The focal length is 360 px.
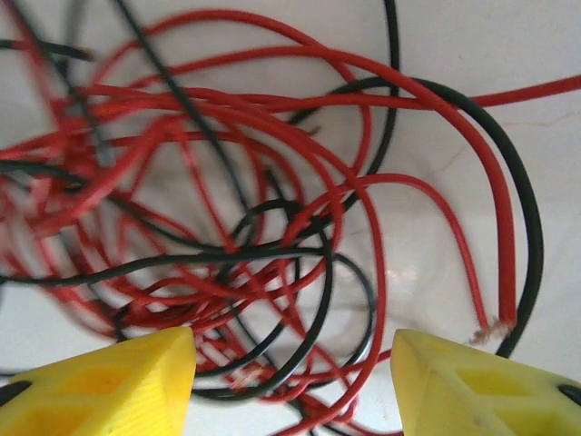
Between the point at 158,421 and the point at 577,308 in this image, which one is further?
the point at 577,308

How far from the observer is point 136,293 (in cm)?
13.7

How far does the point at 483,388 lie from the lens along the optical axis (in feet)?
0.24

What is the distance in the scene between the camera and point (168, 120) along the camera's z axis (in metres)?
0.12

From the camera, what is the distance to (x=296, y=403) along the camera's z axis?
0.487 ft

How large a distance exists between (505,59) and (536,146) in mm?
29

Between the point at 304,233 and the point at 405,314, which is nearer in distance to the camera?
the point at 304,233

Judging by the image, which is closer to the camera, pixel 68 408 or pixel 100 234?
pixel 68 408

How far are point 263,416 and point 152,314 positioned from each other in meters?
0.08

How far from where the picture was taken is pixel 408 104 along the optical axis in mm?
107

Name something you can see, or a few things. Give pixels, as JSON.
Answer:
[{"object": "cables", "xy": [254, 209]}]

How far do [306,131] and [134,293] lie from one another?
0.09 m

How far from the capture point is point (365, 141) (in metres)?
0.12

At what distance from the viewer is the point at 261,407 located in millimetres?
171

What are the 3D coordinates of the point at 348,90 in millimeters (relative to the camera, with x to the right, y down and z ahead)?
(19, -41, 114)

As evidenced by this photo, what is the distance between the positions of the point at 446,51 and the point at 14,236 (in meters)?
0.18

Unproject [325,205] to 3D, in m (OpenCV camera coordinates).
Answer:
(0.012, -0.004, 0.121)

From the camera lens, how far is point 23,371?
189 mm
